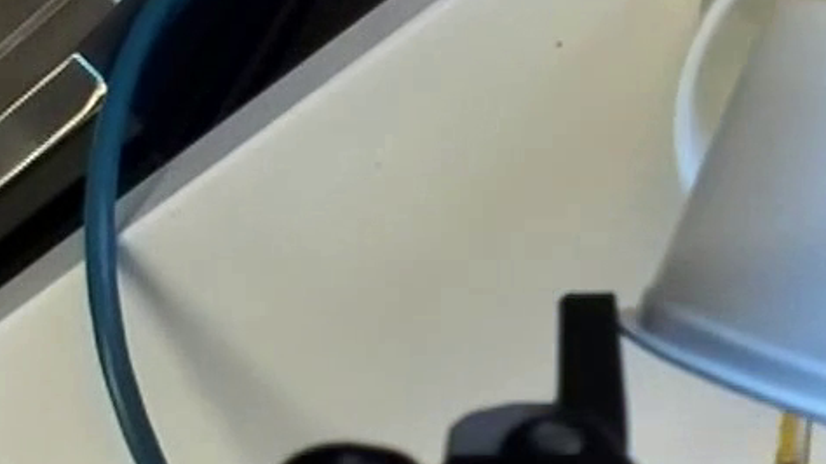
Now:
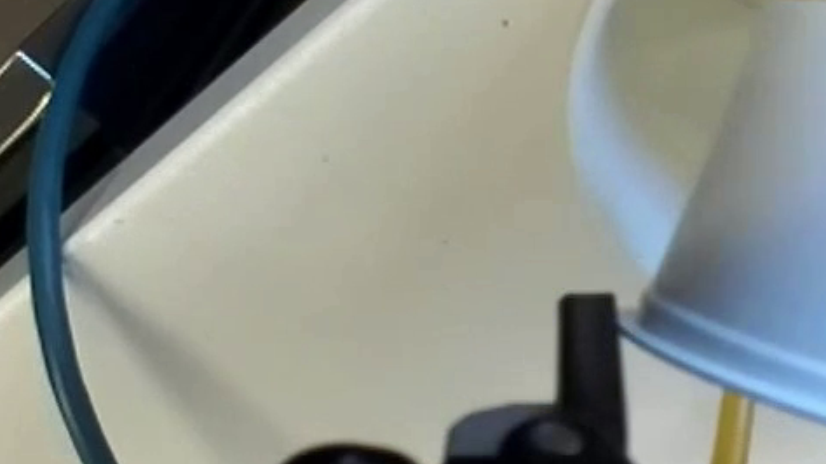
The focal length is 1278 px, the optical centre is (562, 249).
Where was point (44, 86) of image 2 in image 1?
[94, 84]
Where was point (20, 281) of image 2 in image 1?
[74, 266]
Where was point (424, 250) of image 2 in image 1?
[462, 253]
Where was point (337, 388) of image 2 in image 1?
[365, 383]
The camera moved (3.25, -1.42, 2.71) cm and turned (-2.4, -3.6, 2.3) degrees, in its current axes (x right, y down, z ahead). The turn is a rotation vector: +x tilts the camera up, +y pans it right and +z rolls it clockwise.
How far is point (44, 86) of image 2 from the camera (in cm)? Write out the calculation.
In image 1: (94, 84)
Lens distortion: small
With the camera's turn undone = (94, 84) rotated by (2.4, 3.6, -2.3) degrees = (174, 50)
Disparity in x = 174 - 44 = 130 px
Pixels from centre = 174 - 562 = -388 px
Depth = (focal length × move right - pixels from centre × move ahead) / disparity = (1278 × 3.25 - (-388) × 2.71) / 130 = (4153.5 - (-1051.48)) / 130 = 5204.98 / 130 = 40.0 cm
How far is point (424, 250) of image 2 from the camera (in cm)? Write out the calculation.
In image 1: (462, 253)
Lens distortion: small
With the camera's turn undone = (462, 253) rotated by (2.4, 3.6, -2.3) degrees = (542, 202)
Disparity in x = 542 - 424 = 118 px
Pixels from centre = 542 - 562 = -20 px
Depth = (focal length × move right - pixels from centre × move ahead) / disparity = (1278 × 3.25 - (-20) × 2.71) / 118 = (4153.5 - (-54.2)) / 118 = 4207.7 / 118 = 35.7 cm
